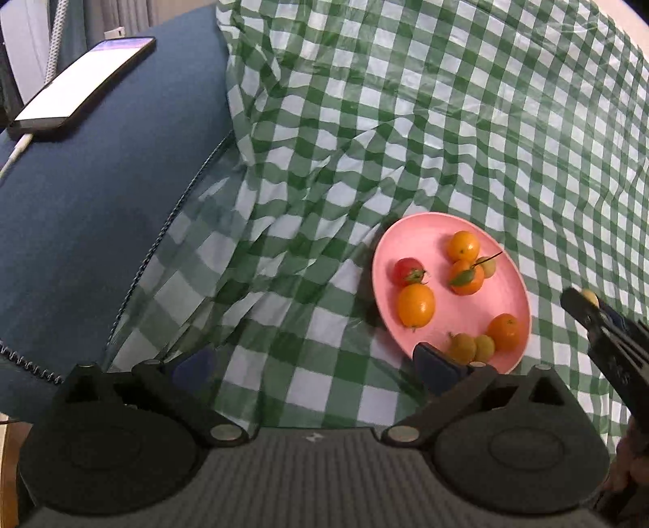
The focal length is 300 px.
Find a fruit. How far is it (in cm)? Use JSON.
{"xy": [415, 301], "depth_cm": 25.8}
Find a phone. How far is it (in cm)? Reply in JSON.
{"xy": [97, 77], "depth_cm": 15.3}
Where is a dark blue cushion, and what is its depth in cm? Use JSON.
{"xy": [86, 202], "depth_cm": 15.0}
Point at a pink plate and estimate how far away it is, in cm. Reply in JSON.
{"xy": [422, 235], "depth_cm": 32.3}
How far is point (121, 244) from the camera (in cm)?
19.0
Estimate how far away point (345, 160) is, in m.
0.37
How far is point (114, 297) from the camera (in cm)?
18.8
